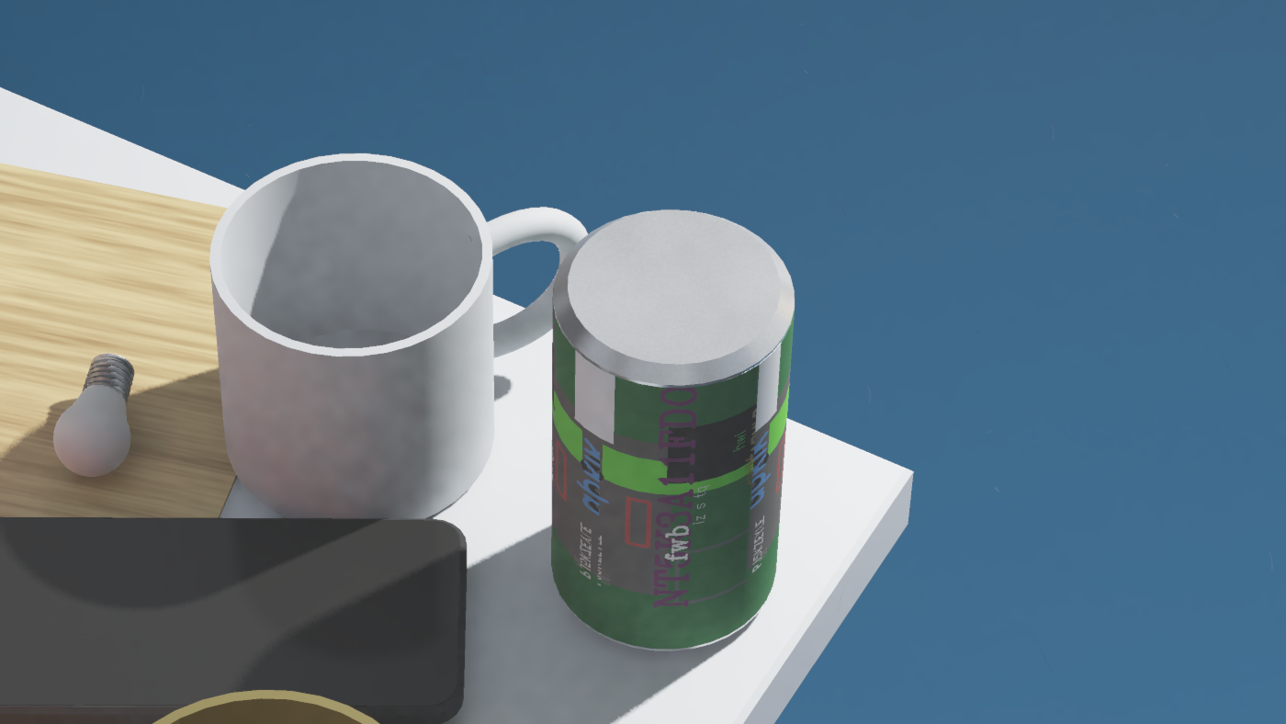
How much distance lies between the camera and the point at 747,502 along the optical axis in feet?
3.65

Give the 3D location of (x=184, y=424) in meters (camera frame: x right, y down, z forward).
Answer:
(-0.139, 0.019, 1.208)

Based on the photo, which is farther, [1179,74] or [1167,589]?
[1179,74]

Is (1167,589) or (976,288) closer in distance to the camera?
(1167,589)

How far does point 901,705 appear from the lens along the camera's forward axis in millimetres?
2230

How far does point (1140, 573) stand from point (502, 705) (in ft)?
3.95

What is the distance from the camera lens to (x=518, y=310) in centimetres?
124.5

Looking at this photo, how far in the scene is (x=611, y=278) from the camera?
42.75 inches

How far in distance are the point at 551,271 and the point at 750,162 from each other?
0.16 meters

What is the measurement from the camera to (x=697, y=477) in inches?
43.07

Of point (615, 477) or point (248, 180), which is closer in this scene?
point (615, 477)

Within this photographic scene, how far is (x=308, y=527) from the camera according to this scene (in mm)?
1170

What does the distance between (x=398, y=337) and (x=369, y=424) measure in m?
0.09

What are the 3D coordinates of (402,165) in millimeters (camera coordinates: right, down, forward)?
(-71, -58, 1175)

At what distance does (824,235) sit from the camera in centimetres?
247.7

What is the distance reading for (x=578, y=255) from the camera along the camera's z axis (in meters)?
1.09

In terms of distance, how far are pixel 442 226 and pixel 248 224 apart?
0.189 feet
